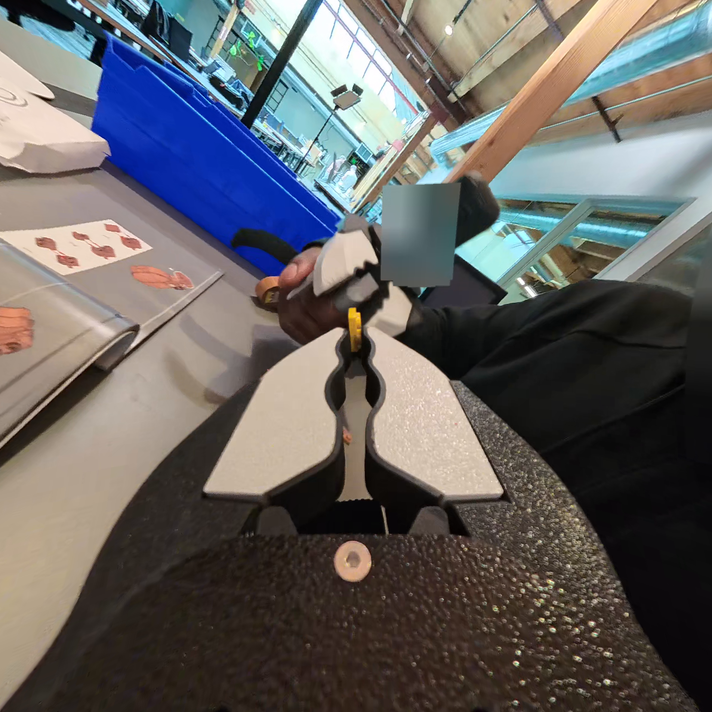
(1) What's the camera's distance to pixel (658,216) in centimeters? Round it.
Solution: 274 cm
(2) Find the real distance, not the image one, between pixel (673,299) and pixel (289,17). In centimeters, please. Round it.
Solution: 693 cm
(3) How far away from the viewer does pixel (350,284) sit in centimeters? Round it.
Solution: 24 cm
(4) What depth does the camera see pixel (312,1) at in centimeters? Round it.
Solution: 116 cm
